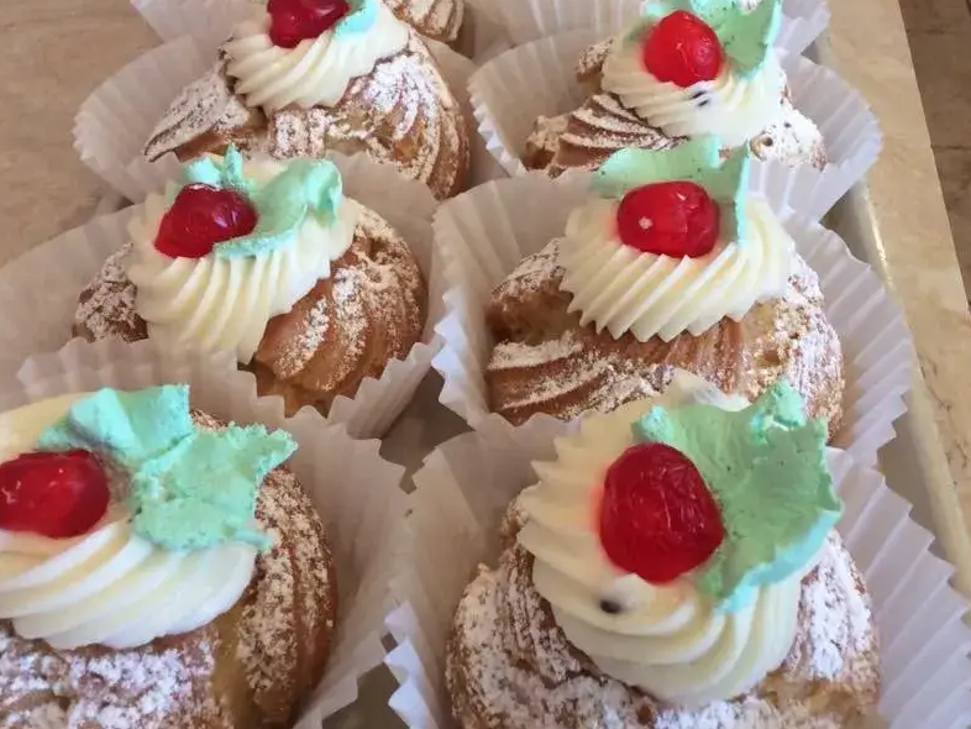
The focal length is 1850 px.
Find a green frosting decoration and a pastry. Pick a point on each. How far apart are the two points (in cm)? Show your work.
Green frosting decoration: pixel (176, 465), depth ≈ 31.6 cm
Pastry: pixel (661, 297), depth ≈ 35.5 cm
Gap across the image ≈ 9.3 cm
Depth gap = 35.5 - 31.6 = 3.9 cm
Distance = √(gap across the image² + depth gap²) = √(9.3² + 3.9²) = 10.1 cm
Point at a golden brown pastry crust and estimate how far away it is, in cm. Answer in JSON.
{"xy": [644, 368], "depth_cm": 36.1}
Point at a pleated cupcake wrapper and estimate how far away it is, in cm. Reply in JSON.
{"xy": [101, 236], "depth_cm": 41.0}
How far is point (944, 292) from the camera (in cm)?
41.9
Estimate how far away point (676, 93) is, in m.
0.402
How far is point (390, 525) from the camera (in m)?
0.345
